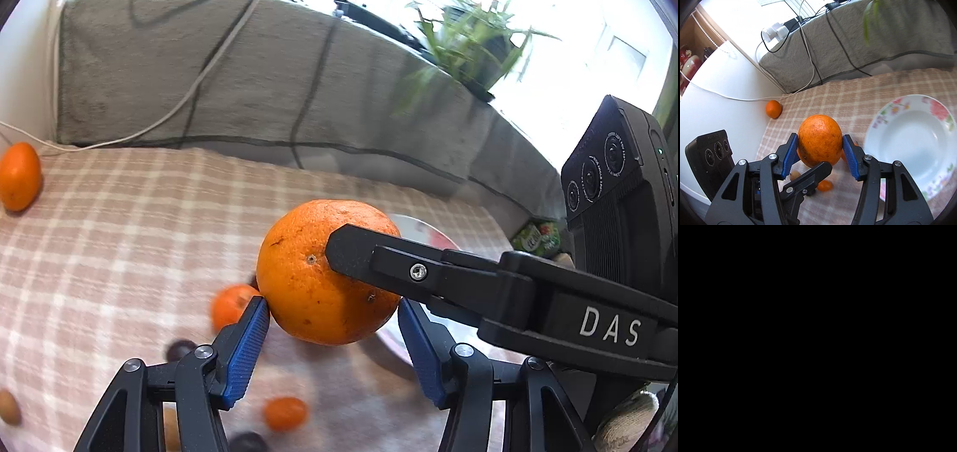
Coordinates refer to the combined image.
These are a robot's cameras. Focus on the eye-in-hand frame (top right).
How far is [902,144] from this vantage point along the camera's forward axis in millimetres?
129

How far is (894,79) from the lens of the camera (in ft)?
0.676

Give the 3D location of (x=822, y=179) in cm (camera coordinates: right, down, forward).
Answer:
(0.3, 7.3, 9.3)

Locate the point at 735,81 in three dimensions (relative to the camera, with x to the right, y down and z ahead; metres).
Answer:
(-0.323, -0.105, 0.304)

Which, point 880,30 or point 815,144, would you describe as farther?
point 880,30

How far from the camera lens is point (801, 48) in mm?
266

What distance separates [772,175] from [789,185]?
0.035 metres

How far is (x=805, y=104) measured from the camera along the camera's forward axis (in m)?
0.341

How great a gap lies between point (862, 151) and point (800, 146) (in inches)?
2.63

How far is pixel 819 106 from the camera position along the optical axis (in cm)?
30.2

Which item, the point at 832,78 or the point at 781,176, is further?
the point at 832,78

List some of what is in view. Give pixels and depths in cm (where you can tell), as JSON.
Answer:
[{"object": "flowered white plate", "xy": [939, 111]}, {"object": "large orange", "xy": [819, 138], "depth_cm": 10.5}, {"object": "small orange fruit", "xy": [825, 185], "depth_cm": 15.1}, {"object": "white desk", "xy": [723, 103]}, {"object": "checked cloth", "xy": [836, 97], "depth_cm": 28.5}]

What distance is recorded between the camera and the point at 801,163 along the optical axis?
8.83 inches

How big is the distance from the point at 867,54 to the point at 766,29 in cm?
30.2

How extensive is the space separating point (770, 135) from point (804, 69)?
0.868ft

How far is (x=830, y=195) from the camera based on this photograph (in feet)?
0.486

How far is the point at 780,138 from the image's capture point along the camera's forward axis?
31.8 centimetres
